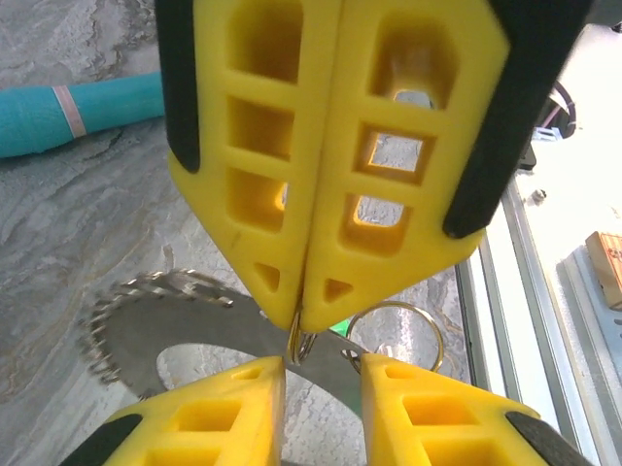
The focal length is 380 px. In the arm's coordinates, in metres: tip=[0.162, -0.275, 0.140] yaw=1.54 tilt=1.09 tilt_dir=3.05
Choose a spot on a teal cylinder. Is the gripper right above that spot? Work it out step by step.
Teal cylinder: pixel (79, 108)
Where the gripper would land: (321, 376)
Error right in the picture ≈ -0.164 m
Error up in the picture ≈ 0.206 m
Picture right, in the arm's axes = (cos(yaw), sin(yaw)) = (cos(1.54), sin(1.54)) = (0.031, 1.000)
Picture up, in the arm's axes = (-sin(yaw), cos(yaw)) = (-1.000, 0.031)
Move = error right × picture right + error up × picture up = -0.164 × (0.031, 1.000) + 0.206 × (-1.000, 0.031) = (-0.211, -0.158) m
Target = tip + move = (0.162, -0.275) + (-0.211, -0.158) = (-0.049, -0.433) m
Distance to move = √((-0.211)² + (-0.158)²) = 0.264 m
Lined up (within 0.02 m)? 0.264 ≥ 0.02, so no
